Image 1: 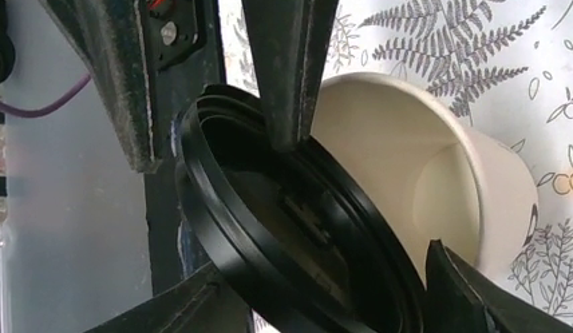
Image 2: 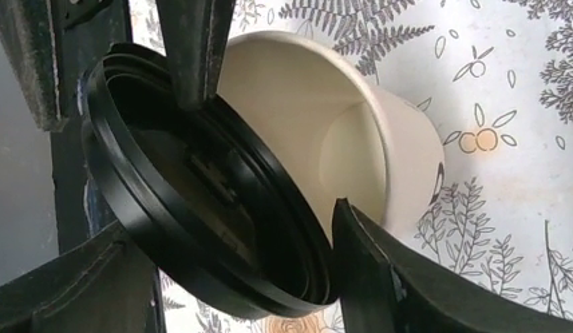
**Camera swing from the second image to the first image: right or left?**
left

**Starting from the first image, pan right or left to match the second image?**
right

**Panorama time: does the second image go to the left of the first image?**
no

